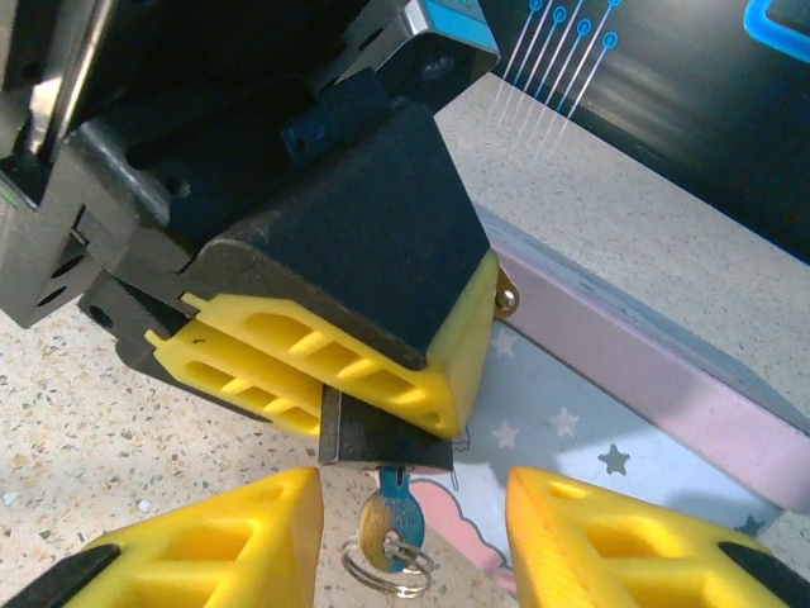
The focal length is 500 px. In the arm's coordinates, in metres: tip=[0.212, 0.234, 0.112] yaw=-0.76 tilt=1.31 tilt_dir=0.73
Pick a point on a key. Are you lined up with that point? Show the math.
Key: at (392, 516)
Where the gripper would land if lowered straight down: (401, 514)
Error right in the picture ≈ -0.002 m
Error up in the picture ≈ -0.001 m
Picture right, in the arm's axes = (cos(yaw), sin(yaw)) = (cos(-0.76), sin(-0.76)) = (0.725, -0.689)
Picture up, in the arm's axes = (-sin(yaw), cos(yaw)) = (0.689, 0.725)
Move = error right × picture right + error up × picture up = -0.002 × (0.725, -0.689) + (-0.001) × (0.689, 0.725) = (-0.002, 0.001) m
Target = tip + move = (0.212, 0.234) + (-0.002, 0.001) = (0.210, 0.235) m
Length of the move = √((-0.002)² + 0.001²) = 0.002 m
Lined up (within 0.02 m)? 0.002 < 0.02, so yes
